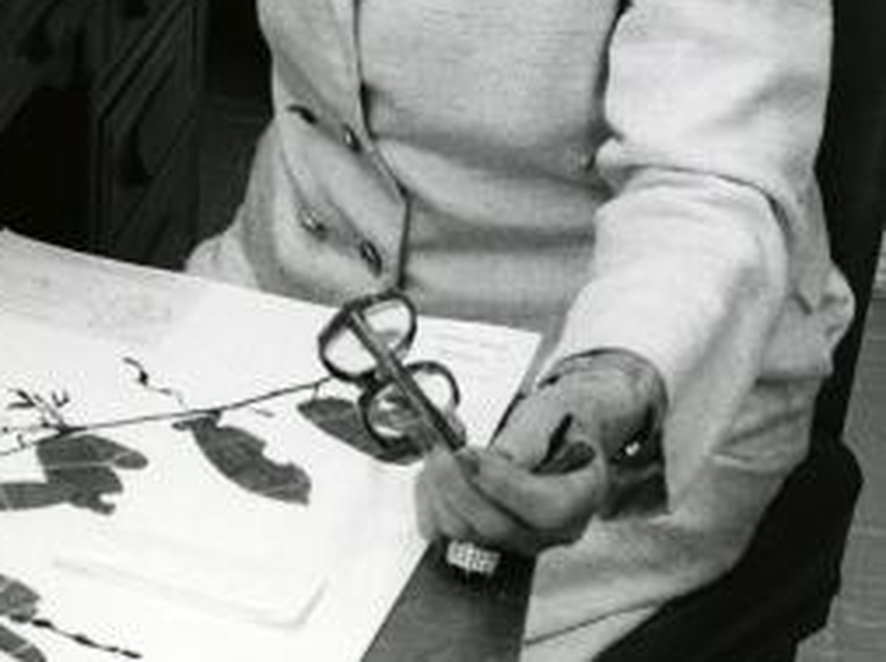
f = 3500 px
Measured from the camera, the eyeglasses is 5.8 ft away.
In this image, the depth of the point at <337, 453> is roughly 5.9 ft.
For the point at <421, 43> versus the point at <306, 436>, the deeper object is the point at <421, 43>.
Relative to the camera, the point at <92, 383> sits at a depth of 6.1 ft.
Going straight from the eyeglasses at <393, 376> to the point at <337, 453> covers 0.2 ft.
